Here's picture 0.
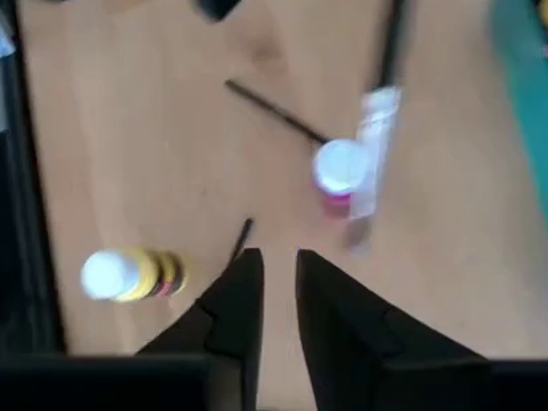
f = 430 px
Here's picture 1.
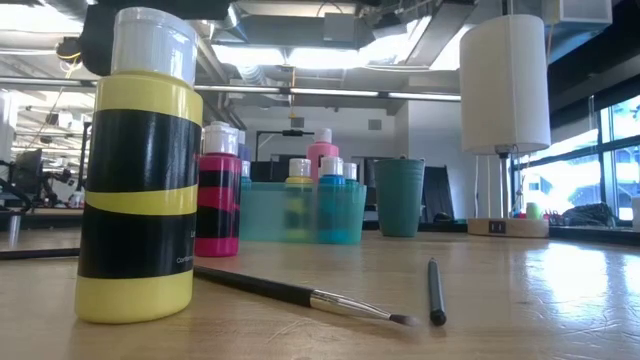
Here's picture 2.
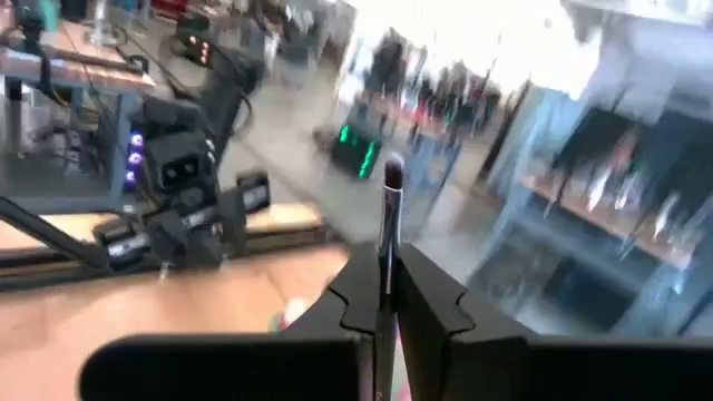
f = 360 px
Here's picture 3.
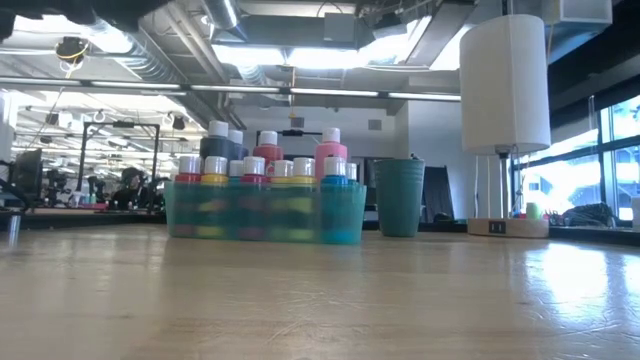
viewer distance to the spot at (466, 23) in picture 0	329 mm
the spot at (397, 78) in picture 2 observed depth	4208 mm
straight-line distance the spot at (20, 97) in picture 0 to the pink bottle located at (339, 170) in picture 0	324 mm
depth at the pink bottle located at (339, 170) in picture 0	228 mm
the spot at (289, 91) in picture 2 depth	5307 mm
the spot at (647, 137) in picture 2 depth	3056 mm
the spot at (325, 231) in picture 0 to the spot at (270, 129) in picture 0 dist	91 mm
